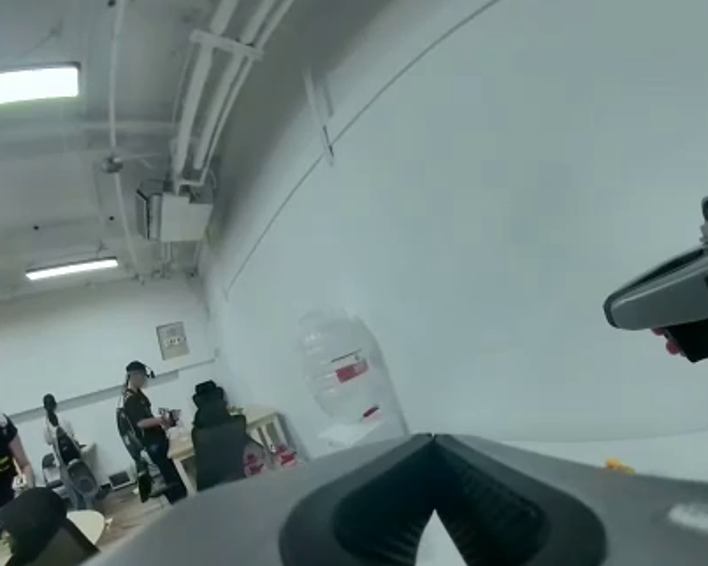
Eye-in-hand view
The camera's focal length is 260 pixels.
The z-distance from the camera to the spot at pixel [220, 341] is 4.08 m.
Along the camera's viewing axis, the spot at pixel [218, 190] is 2.99 m out.
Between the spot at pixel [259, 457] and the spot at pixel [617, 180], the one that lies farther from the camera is the spot at pixel [259, 457].
